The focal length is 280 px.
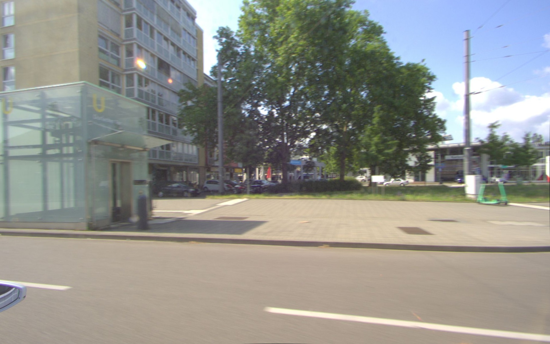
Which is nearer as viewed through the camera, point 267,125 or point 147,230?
point 147,230

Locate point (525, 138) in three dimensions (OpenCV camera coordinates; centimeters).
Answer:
(3158, -472, 3555)

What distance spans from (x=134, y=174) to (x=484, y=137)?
25.7 meters

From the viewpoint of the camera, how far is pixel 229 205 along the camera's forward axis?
1530cm

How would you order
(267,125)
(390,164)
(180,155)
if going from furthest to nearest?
(390,164) > (180,155) > (267,125)

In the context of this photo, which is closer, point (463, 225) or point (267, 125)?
point (463, 225)

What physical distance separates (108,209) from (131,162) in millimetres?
2147

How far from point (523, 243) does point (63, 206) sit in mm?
12408

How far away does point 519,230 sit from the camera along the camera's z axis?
8.07 meters

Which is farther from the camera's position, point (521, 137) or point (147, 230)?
point (521, 137)

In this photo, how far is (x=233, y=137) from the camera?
24.4m

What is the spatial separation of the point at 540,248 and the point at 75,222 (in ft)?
39.9

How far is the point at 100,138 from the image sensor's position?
341 inches

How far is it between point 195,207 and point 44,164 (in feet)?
23.2

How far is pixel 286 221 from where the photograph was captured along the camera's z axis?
33.5ft

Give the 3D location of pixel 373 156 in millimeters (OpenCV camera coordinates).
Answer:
(6619, -1332, 18982)

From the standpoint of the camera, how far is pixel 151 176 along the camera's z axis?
31.3 m

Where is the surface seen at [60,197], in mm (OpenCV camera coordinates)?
(-6681, 596, 8737)

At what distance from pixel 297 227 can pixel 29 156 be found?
8.80m

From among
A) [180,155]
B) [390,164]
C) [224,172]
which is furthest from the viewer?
[224,172]

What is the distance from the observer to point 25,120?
8.98 m

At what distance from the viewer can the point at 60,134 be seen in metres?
8.76

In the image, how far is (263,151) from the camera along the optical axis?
36.1 m
